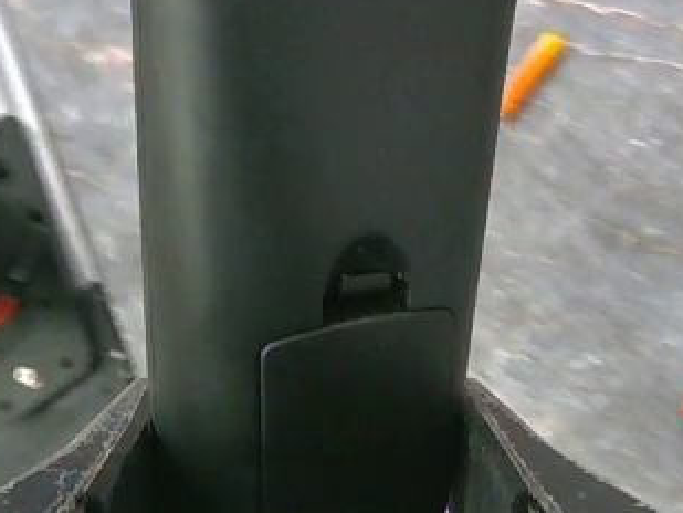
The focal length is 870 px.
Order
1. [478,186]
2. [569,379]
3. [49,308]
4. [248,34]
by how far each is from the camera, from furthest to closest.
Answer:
[49,308], [569,379], [478,186], [248,34]

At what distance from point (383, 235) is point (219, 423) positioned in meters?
0.031

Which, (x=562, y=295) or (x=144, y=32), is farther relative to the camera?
(x=562, y=295)

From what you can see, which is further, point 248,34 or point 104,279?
point 104,279

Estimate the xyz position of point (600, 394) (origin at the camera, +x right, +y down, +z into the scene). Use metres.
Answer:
(0.098, 0.052, 0.327)

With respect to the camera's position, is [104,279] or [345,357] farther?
[104,279]

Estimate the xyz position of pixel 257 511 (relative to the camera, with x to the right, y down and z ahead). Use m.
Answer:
(-0.011, 0.033, 0.111)

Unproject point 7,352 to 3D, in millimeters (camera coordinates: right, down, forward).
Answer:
(-174, 50, 443)

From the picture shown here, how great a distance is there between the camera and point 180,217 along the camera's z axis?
3.86 inches

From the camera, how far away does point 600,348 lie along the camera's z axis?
334 mm

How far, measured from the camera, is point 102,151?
0.495m

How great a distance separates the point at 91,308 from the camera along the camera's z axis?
0.444m

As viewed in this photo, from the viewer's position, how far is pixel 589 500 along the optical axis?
0.092 meters

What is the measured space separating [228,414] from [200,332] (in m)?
0.011

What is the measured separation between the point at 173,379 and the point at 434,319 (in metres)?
0.034

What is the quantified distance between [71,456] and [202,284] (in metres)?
0.029

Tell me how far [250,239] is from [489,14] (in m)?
0.038

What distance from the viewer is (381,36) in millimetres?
95

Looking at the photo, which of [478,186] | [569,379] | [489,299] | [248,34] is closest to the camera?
[248,34]

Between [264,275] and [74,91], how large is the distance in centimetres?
46.6

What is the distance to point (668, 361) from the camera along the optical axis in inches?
12.69

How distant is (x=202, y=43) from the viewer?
90mm

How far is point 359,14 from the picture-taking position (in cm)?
9.3
